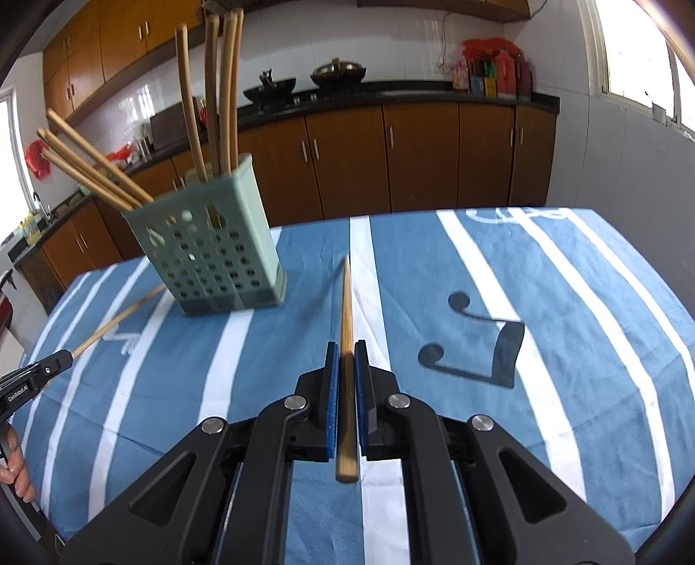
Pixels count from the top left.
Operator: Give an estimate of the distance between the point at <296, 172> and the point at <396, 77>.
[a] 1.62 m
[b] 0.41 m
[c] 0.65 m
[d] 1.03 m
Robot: d
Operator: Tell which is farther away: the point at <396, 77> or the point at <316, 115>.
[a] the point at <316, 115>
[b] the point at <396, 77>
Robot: b
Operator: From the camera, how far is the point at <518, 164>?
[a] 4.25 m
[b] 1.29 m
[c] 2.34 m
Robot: b
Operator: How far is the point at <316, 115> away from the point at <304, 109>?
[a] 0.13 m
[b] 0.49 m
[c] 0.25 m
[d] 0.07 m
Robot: d
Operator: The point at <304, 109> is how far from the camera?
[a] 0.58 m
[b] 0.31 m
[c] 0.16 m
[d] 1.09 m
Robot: d
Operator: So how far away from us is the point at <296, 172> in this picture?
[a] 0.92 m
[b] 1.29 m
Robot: b
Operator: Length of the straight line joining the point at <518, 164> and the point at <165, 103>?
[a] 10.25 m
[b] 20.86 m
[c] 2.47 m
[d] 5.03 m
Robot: c
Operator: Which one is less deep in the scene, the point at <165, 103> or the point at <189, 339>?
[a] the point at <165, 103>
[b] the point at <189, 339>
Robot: b
